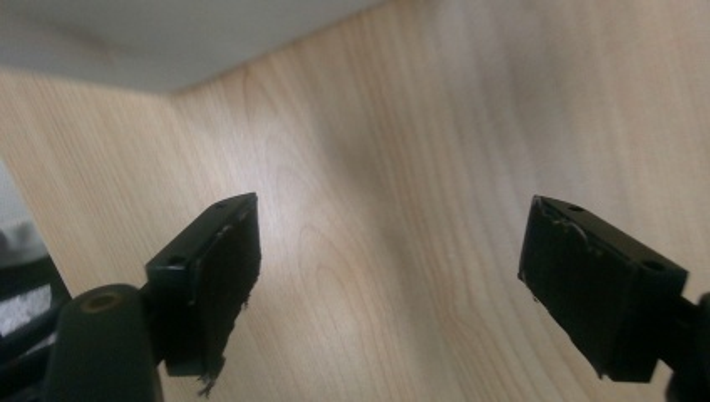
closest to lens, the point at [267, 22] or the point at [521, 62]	The point at [267, 22].
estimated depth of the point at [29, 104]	0.17 m.
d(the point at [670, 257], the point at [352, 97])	0.17 m.
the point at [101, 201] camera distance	0.18 m.
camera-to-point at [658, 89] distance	0.16 m.
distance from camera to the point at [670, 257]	0.18 m.
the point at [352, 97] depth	0.17 m.
